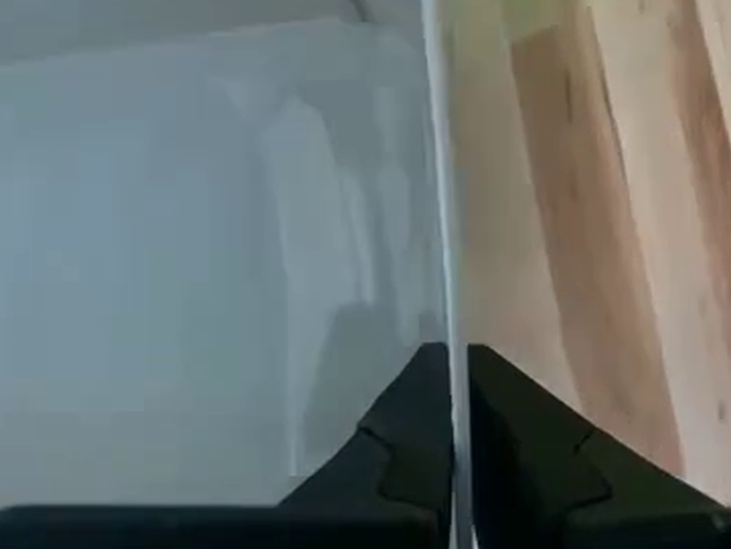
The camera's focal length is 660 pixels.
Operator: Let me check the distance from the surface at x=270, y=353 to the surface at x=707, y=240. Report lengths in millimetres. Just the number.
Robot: 196
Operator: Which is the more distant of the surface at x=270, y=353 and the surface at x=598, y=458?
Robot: surface at x=270, y=353
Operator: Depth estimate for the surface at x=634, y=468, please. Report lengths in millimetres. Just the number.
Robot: 64
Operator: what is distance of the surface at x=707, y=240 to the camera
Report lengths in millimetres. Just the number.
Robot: 266
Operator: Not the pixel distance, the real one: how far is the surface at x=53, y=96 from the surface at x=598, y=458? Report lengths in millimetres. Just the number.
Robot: 179
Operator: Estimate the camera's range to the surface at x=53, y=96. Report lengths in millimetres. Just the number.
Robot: 189
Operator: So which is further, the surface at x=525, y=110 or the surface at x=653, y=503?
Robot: surface at x=525, y=110
